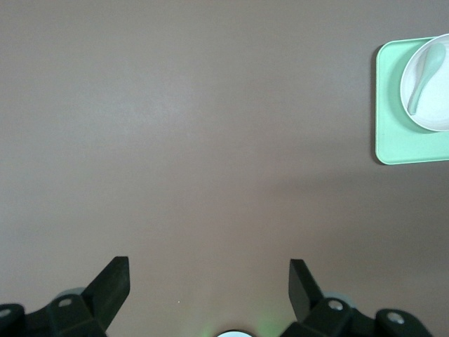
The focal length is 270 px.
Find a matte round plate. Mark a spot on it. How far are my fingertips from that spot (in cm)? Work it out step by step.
Where the fingertips would meet: pixel (209, 274), depth ≈ 16.4 cm
Matte round plate: pixel (432, 110), depth ≈ 58.9 cm
Ahead = object depth - fingertip depth = 58.9 - 16.4 = 42.5 cm
Right of the fingertips ≈ 46.0 cm
Down from the fingertips ≈ -19.5 cm
Straight-line distance = √(ahead² + right² + down²) = √(42.5² + 46.0² + (-19.5)²) = 65.6 cm
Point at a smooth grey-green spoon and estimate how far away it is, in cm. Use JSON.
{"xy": [436, 56], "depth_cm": 55.8}
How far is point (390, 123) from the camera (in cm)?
60.5
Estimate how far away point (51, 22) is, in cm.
59.7
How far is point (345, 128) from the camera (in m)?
0.615
